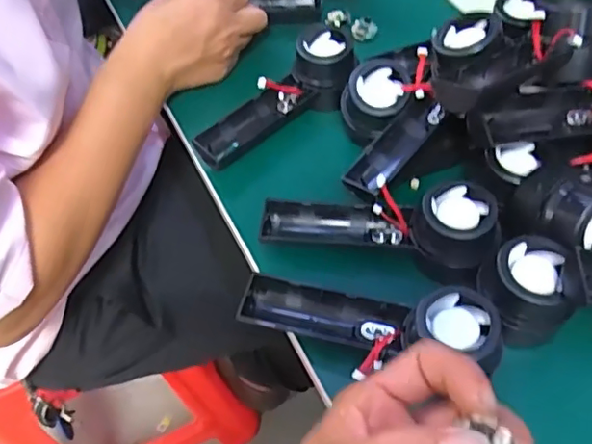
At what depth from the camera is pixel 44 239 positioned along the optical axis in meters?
0.414

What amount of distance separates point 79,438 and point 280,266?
0.770m

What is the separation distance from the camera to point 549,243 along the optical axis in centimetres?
35.8

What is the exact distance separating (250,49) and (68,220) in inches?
9.54

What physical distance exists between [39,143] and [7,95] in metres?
0.044

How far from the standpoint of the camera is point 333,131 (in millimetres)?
515

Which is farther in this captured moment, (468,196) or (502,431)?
(468,196)

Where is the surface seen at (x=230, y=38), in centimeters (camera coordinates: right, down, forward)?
(-5.8, -16.1, 50.5)

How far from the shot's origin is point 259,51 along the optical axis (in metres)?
0.557

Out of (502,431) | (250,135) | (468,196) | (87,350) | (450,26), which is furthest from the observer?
(87,350)

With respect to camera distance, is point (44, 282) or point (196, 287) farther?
point (196, 287)

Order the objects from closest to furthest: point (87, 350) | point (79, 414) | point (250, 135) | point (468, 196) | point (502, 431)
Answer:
point (502, 431) → point (468, 196) → point (250, 135) → point (87, 350) → point (79, 414)

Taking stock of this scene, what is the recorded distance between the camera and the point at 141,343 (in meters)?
0.585

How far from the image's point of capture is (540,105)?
1.355ft

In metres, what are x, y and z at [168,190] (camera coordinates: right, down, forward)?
(-0.134, -0.034, 0.606)

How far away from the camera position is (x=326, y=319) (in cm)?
38.3

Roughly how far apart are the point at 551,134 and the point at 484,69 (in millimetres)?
75

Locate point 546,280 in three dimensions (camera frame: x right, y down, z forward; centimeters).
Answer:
(15.2, 3.6, 35.2)

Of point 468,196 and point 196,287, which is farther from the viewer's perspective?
point 196,287

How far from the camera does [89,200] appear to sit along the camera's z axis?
1.462ft

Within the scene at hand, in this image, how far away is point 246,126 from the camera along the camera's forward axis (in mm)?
483

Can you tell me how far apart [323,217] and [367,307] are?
0.081 meters

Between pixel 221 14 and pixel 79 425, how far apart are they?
80.3 centimetres
